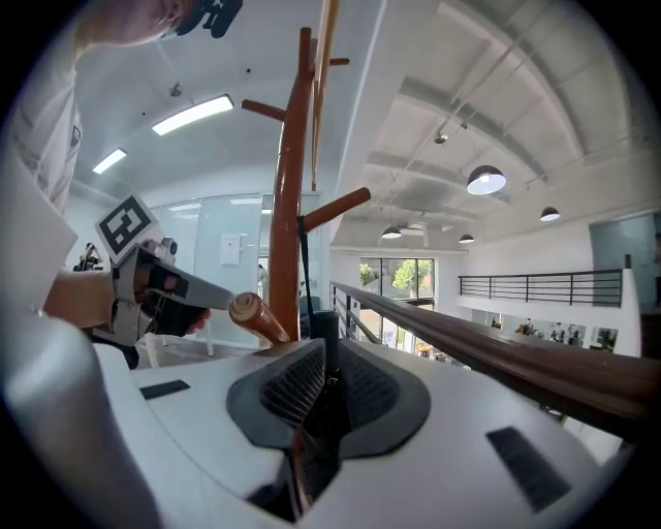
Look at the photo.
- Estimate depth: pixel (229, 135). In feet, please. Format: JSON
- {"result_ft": 6}
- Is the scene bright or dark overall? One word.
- Bright
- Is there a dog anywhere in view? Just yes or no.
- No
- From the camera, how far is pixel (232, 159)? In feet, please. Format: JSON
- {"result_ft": 7}
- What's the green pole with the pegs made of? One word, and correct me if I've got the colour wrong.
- Brown
